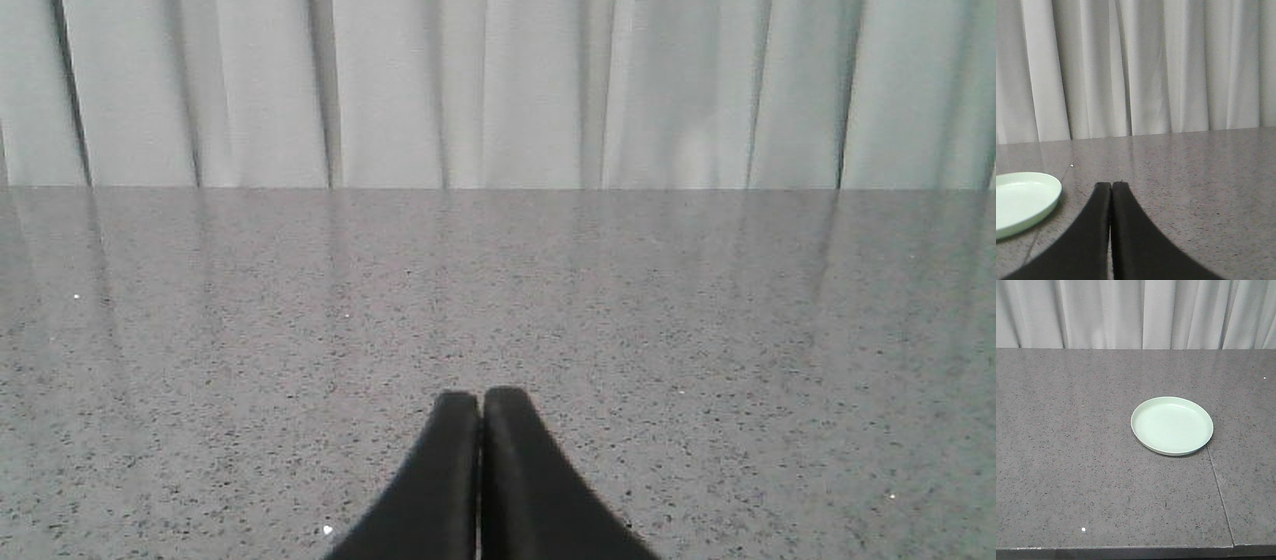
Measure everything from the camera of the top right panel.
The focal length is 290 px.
Q: lateral offset of the plate at (996, 205) from the end effector's fingertips.
Answer:
left 0.183 m
How far must the end effector move forward until its tips are level with the plate at (996, 205)?
Answer:
roughly 0.294 m
Gripper-frame vertical error to the plate at (996, 205)?
Answer:
down 0.209 m
